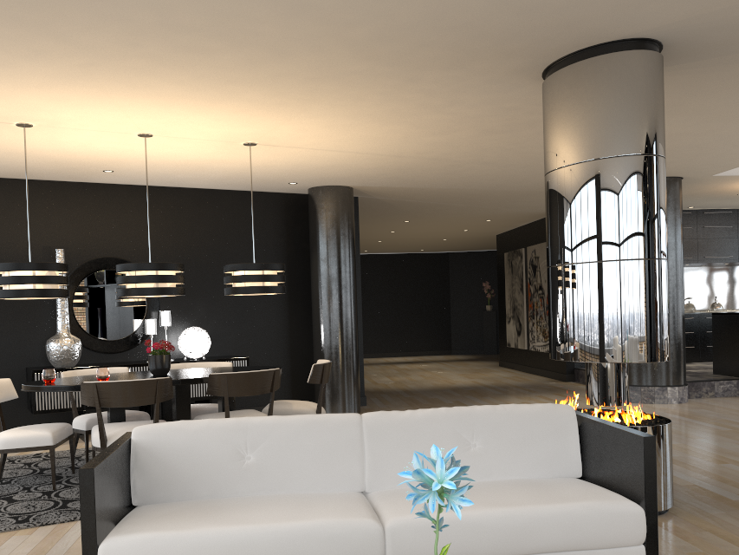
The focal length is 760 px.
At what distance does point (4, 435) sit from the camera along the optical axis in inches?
218

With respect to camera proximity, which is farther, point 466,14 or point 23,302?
point 23,302

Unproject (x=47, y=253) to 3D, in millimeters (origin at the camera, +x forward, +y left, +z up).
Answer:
(8205, 3415, 246)

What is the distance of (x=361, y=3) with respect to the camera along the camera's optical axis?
3.82 meters

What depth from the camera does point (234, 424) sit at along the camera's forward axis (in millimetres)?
3198

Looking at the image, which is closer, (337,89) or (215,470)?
(215,470)

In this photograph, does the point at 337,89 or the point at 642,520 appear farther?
the point at 337,89

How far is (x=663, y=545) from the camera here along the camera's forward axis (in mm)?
3779

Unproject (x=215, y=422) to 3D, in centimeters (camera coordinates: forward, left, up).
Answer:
(320, 65, -61)

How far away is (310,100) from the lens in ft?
18.0

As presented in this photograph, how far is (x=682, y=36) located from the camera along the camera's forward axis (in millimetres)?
4410

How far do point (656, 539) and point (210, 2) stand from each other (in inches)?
121

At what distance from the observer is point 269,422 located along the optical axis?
3.21 m

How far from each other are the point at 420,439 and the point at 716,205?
10593mm

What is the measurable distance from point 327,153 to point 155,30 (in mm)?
3311

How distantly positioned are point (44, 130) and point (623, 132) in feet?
14.3

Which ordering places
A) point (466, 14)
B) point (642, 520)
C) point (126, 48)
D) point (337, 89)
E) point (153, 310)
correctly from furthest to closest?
point (153, 310) > point (337, 89) > point (126, 48) > point (466, 14) > point (642, 520)

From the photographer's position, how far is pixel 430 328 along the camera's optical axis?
66.4 ft

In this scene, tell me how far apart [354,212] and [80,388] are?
201 inches

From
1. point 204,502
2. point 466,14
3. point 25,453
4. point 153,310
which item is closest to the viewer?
point 204,502

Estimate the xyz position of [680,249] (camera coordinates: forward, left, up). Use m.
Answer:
(9.23, -3.76, 0.34)

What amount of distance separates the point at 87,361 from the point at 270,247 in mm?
2511

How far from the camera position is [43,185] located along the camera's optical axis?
27.0 ft
